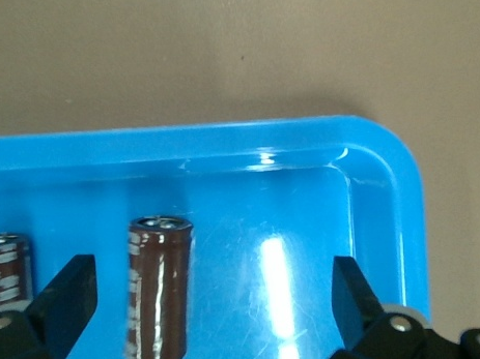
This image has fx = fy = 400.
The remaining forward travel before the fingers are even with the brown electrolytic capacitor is 8 mm.
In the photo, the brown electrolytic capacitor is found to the left of the gripper.
